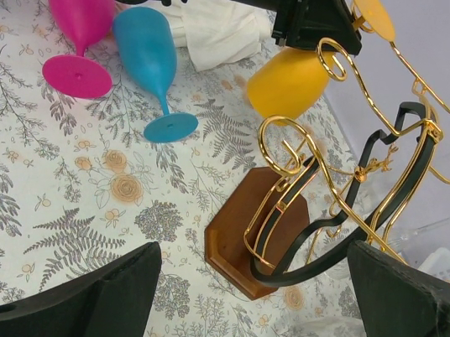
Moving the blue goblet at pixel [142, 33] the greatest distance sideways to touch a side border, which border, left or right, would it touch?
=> right
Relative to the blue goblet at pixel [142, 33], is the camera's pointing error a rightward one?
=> yes
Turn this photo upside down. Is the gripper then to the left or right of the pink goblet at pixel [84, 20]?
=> left
